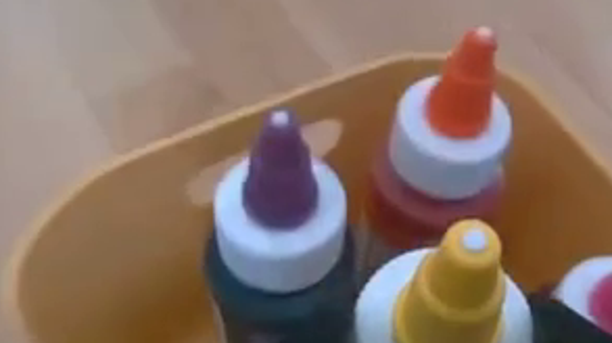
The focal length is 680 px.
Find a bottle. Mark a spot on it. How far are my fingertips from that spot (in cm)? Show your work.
Where the fingertips would meet: pixel (445, 321), depth: about 10.9 cm
Bottle: pixel (280, 262), depth: about 14.1 cm
Forward = object depth - fingertip depth = 14.1 - 10.9 = 3.2 cm
Right of the fingertips: about -3.1 cm
Down from the fingertips: about -0.7 cm
Distance = sqrt(forward^2 + right^2 + down^2) = sqrt(3.2^2 + (-3.1)^2 + (-0.7)^2) = 4.5 cm
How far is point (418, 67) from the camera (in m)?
0.201
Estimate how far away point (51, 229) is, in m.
0.154
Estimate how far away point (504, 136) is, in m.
0.160
